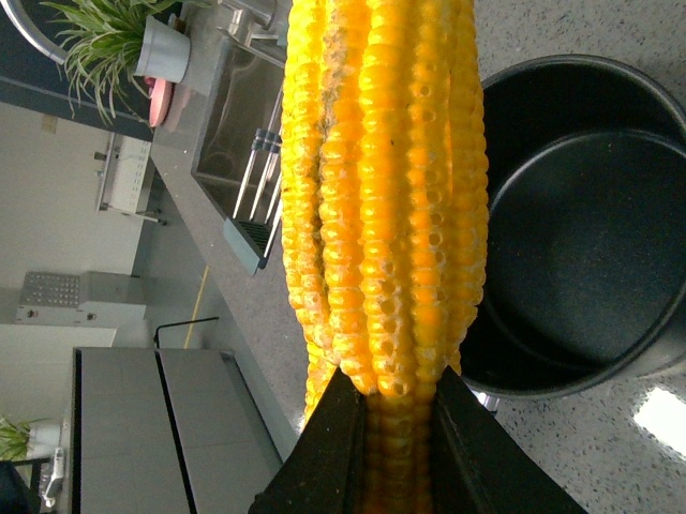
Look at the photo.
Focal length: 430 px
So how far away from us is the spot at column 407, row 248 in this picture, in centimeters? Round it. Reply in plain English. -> The spot at column 407, row 248 sits 8 centimeters from the camera.
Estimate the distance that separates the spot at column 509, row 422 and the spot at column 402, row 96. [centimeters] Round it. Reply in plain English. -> The distance from the spot at column 509, row 422 to the spot at column 402, row 96 is 26 centimeters.
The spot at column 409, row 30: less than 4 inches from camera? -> Yes
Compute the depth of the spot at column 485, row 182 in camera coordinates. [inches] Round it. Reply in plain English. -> Seen from the camera, the spot at column 485, row 182 lies at a depth of 4 inches.
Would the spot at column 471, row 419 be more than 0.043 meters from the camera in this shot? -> Yes
